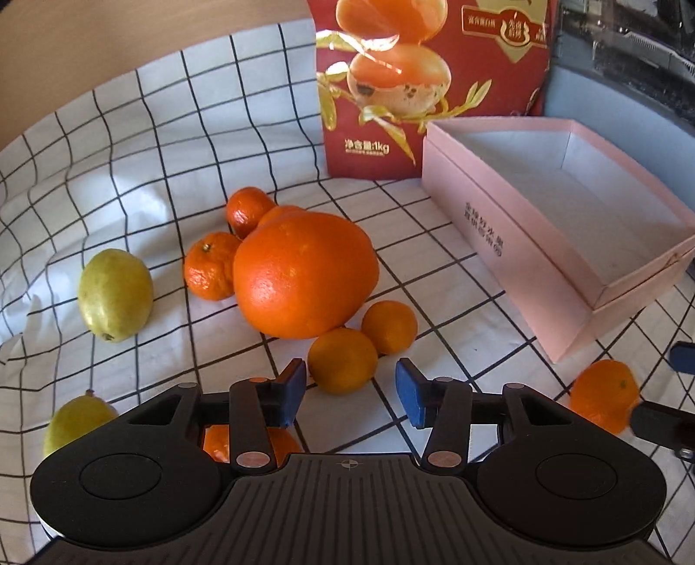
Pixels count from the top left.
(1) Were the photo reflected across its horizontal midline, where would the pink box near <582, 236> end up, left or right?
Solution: Right.
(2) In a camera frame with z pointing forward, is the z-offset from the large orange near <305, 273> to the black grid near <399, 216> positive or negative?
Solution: Positive.
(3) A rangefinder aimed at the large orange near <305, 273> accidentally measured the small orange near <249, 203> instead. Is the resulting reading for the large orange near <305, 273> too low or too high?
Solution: Too high.
